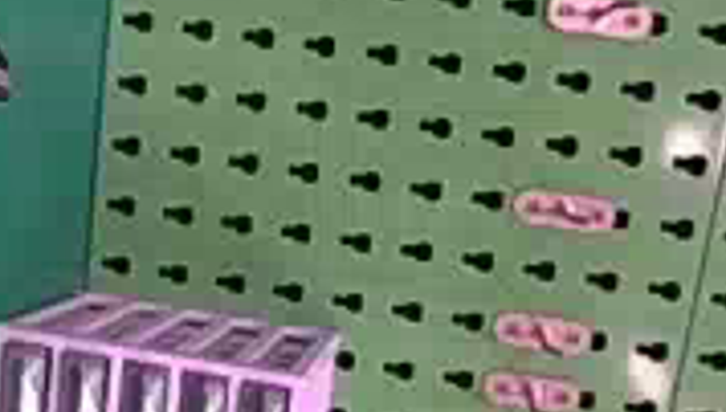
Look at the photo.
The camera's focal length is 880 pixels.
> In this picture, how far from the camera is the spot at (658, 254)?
688 millimeters.
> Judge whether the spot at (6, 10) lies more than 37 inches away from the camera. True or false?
False.
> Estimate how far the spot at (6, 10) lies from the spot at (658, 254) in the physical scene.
500 millimeters.
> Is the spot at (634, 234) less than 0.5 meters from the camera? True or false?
False.
